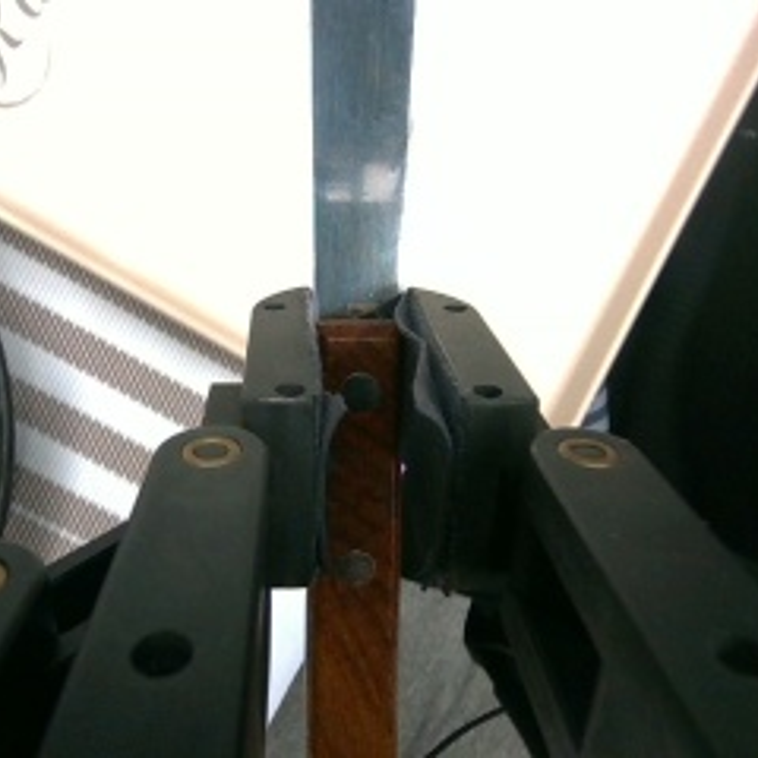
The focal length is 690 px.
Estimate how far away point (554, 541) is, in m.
0.069
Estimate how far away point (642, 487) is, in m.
0.070
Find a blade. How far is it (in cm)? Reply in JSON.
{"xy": [352, 200], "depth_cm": 9.8}
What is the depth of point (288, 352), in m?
0.090
